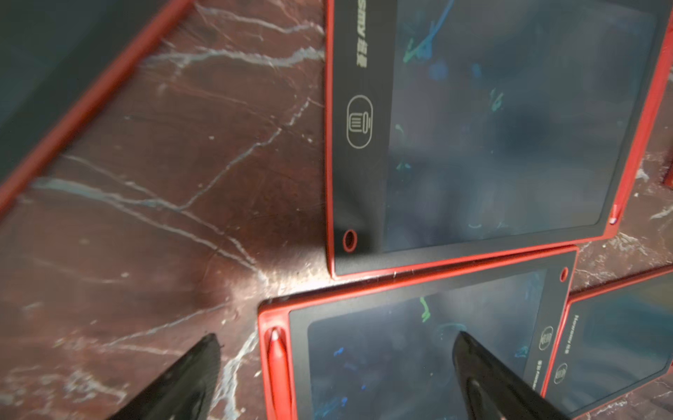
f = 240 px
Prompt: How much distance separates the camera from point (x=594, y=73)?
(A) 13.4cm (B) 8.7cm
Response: (A)

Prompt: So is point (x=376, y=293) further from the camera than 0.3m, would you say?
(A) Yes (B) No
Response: (B)

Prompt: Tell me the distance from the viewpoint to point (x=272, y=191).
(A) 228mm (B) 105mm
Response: (B)

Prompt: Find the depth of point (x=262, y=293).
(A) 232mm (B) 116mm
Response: (B)

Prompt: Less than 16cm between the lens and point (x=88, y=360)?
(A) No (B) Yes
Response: (B)

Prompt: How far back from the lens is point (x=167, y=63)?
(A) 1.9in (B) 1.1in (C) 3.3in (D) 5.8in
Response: (C)

